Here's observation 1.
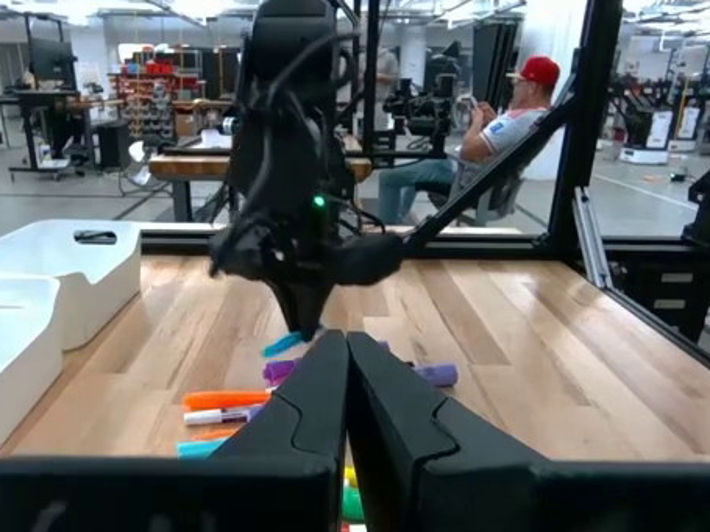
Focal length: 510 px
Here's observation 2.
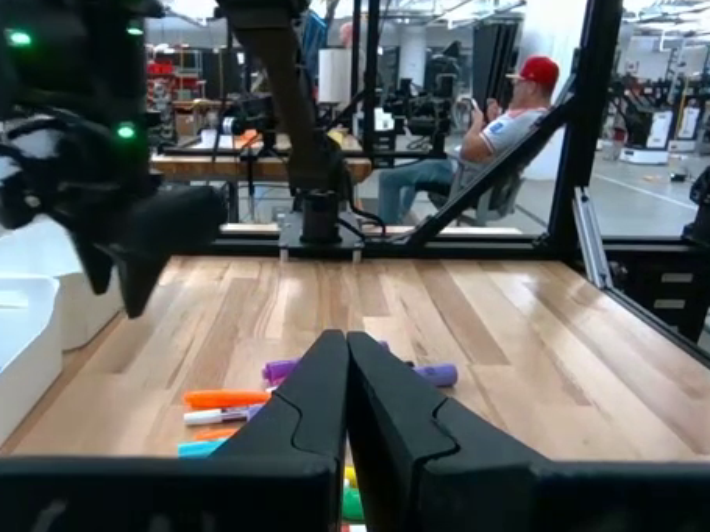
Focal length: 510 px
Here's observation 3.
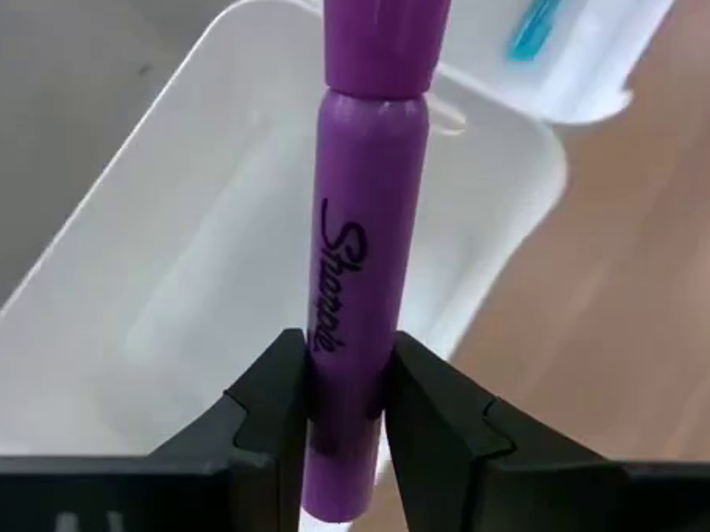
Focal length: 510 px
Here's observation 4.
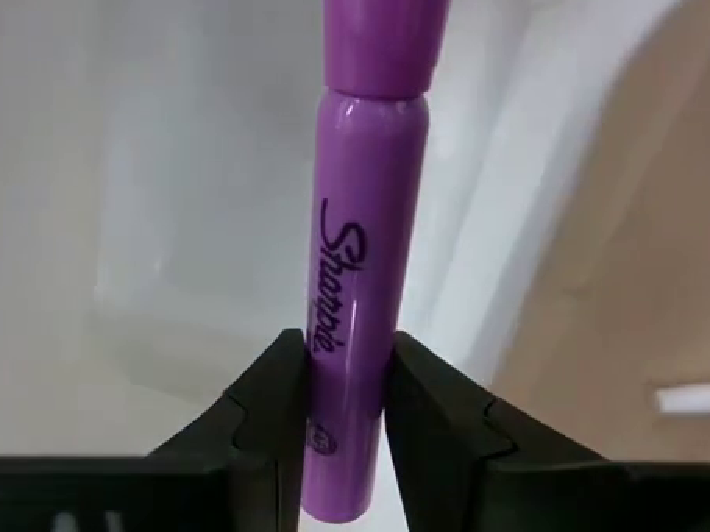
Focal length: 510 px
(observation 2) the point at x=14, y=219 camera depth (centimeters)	26.8
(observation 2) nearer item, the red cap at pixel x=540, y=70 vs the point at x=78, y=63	point at x=78, y=63
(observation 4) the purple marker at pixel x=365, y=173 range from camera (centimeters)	7.6
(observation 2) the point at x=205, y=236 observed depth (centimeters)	30.6
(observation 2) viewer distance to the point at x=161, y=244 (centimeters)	28.3
